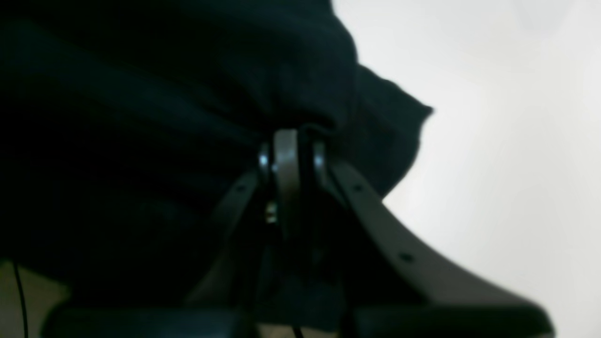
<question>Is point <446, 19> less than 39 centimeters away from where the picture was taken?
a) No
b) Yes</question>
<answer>b)</answer>
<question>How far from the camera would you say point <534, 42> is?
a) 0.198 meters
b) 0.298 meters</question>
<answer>a)</answer>
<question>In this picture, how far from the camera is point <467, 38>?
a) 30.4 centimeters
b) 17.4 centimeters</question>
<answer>b)</answer>
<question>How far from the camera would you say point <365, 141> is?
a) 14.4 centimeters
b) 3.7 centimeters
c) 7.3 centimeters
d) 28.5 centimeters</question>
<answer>a)</answer>
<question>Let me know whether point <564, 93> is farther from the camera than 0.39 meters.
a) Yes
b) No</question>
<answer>b)</answer>
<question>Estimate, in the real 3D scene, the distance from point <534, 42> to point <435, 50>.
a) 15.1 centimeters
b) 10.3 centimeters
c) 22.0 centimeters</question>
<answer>b)</answer>
